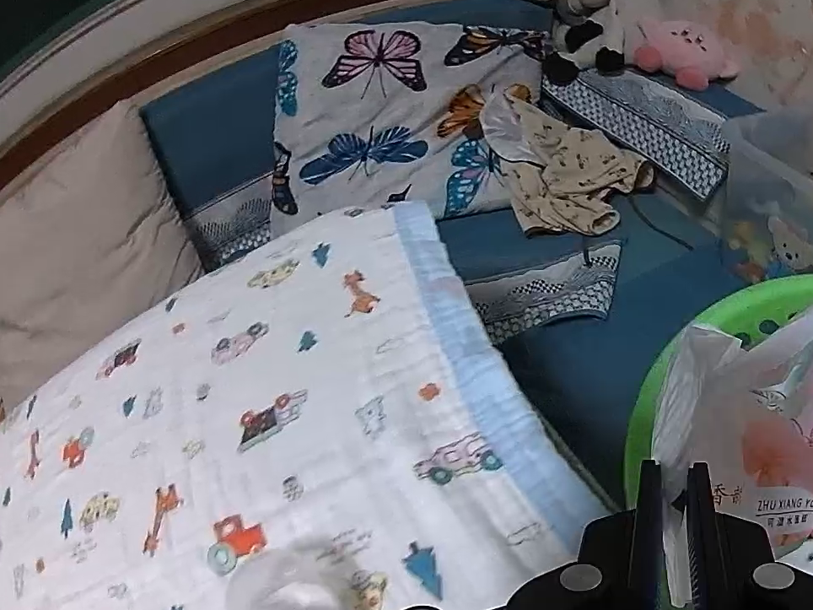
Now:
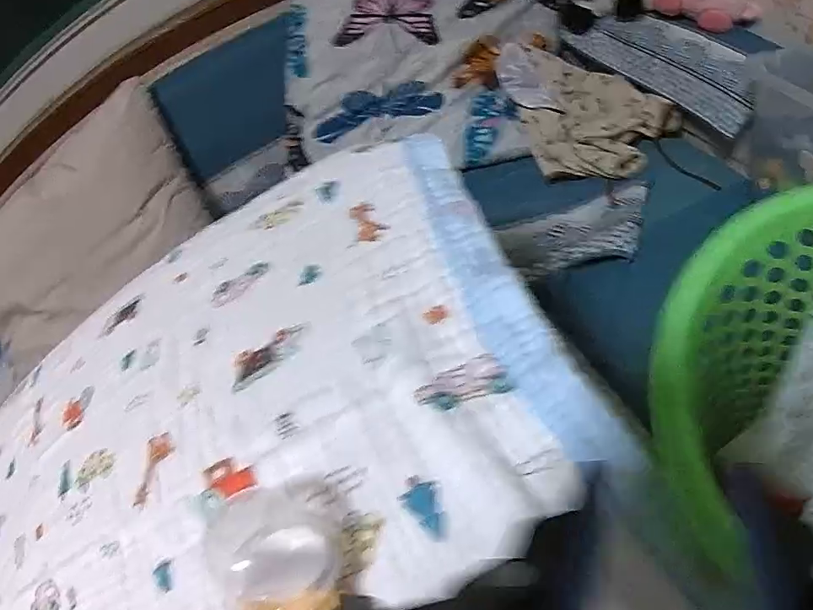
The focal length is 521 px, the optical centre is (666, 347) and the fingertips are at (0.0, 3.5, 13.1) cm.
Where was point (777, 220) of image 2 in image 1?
[745, 311]
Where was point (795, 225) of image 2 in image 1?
[761, 315]
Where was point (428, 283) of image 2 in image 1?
[421, 358]
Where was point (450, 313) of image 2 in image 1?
[444, 390]
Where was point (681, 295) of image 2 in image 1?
[657, 376]
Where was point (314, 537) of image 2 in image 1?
[326, 592]
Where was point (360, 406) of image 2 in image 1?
[363, 474]
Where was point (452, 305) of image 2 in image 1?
[445, 382]
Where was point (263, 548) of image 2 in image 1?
[278, 601]
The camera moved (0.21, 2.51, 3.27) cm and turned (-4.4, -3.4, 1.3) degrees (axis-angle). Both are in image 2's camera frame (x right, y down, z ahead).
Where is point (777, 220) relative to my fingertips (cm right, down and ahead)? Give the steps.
In image 1: (745, 311)
Lens distortion: too large to triangulate
Depth ≈ 27.6 cm
Right of the camera ≈ 6.1 cm
Down from the camera ≈ -7.0 cm
Offset = (right, down, depth) - fingertips = (6.1, -7.0, 27.6) - (0.0, 3.5, 13.1) = (6.1, -10.5, 14.5) cm
Between the fingers? no
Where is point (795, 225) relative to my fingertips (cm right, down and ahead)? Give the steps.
In image 1: (761, 315)
Lens distortion: too large to triangulate
Depth ≈ 28.7 cm
Right of the camera ≈ 7.4 cm
Down from the camera ≈ -7.0 cm
Offset = (right, down, depth) - fingertips = (7.4, -7.0, 28.7) - (0.0, 3.5, 13.1) = (7.4, -10.5, 15.6) cm
Between the fingers? no
